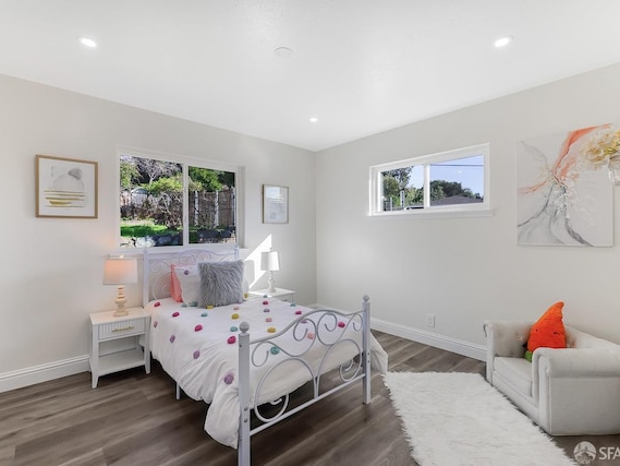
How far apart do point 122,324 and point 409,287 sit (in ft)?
10.5

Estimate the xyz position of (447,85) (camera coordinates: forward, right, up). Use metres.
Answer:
(2.89, 1.30, 1.39)

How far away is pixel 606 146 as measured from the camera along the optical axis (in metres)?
2.33

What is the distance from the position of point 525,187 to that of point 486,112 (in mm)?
901

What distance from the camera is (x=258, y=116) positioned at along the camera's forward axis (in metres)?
3.72

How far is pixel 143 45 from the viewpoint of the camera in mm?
2331

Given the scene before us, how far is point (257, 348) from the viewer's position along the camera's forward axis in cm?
209

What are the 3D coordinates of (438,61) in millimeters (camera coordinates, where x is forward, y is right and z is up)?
(2493, 1048, 1392)

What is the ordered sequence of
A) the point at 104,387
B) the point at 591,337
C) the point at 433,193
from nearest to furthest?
1. the point at 591,337
2. the point at 104,387
3. the point at 433,193

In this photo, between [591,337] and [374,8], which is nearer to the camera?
[374,8]

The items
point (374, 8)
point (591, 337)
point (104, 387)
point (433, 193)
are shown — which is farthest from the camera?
point (433, 193)

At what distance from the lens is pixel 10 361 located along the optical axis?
2826 mm

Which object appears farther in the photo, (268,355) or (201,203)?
(201,203)

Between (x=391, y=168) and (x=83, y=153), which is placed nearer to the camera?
(x=83, y=153)

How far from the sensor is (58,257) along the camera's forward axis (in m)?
3.04

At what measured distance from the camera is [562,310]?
9.03ft

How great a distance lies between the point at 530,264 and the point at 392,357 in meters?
1.68

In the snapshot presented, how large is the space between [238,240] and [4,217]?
236 cm

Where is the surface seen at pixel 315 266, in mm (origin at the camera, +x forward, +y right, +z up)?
(5257, 98, -573)

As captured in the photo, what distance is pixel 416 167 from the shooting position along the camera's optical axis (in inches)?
157

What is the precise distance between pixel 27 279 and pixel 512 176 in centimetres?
471

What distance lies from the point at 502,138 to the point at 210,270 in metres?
3.34

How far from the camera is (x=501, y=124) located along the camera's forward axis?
3.12 metres
